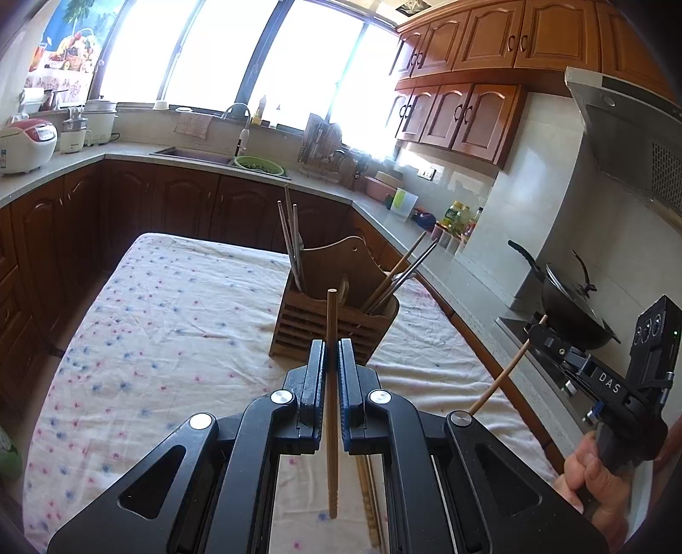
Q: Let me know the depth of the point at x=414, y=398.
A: 373 millimeters.
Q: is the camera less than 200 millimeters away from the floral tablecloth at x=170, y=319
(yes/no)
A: No.
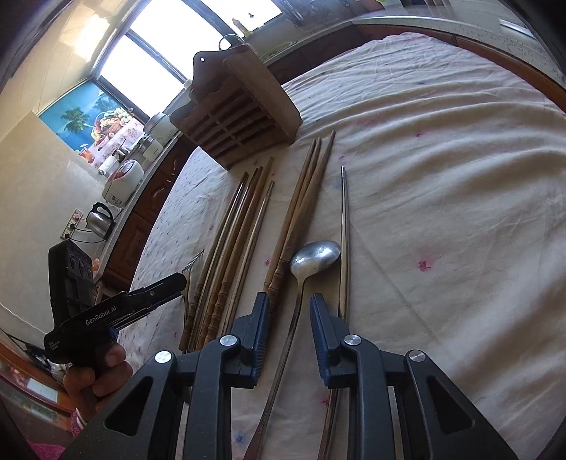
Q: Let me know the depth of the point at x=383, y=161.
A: 152 millimeters.
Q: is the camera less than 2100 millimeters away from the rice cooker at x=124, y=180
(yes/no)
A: Yes.
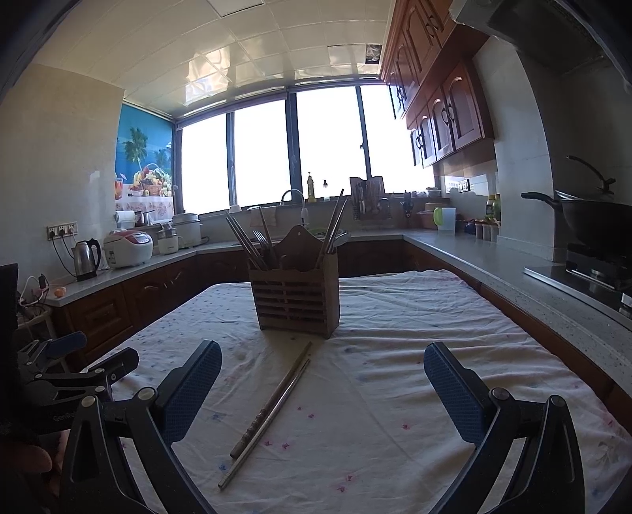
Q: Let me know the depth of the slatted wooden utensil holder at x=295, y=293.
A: 397 millimeters.
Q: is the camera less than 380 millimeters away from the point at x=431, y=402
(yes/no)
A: Yes.
